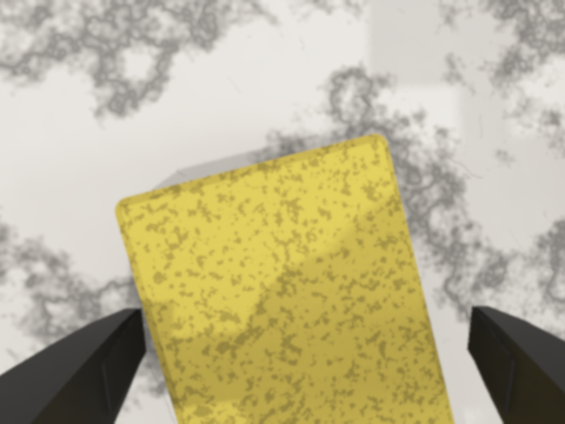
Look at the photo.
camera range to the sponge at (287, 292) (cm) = 10.4
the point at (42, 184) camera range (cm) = 12.0
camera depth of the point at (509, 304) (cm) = 13.8
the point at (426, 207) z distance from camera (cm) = 13.4
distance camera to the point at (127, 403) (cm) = 12.6
